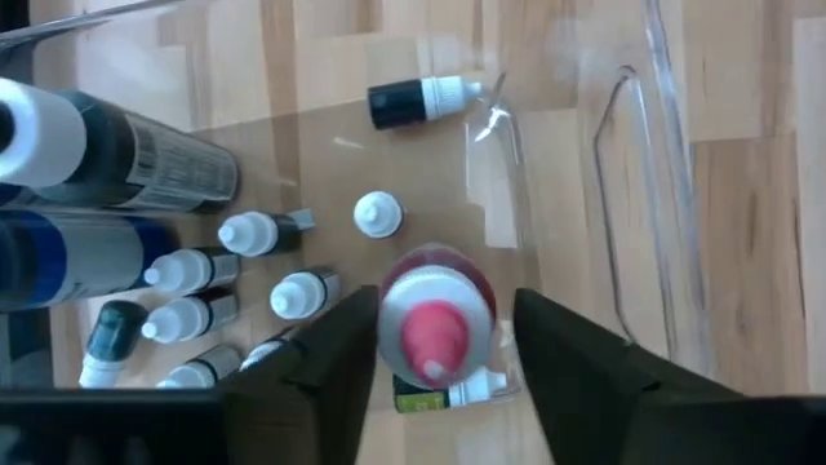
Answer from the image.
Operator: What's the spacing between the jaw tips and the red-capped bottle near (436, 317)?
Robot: 17 millimeters away.
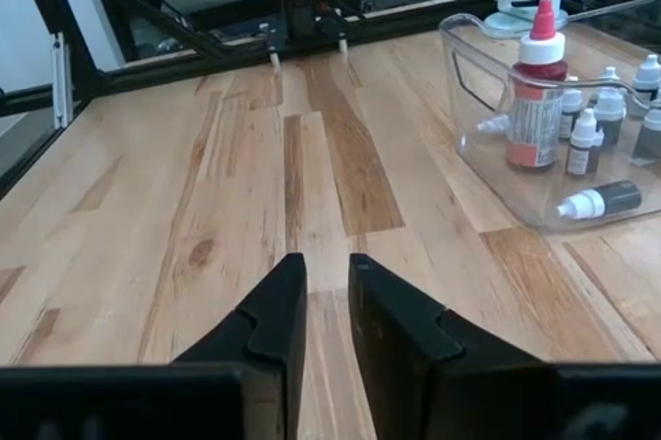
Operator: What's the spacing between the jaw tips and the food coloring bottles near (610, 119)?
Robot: 333 millimeters away.
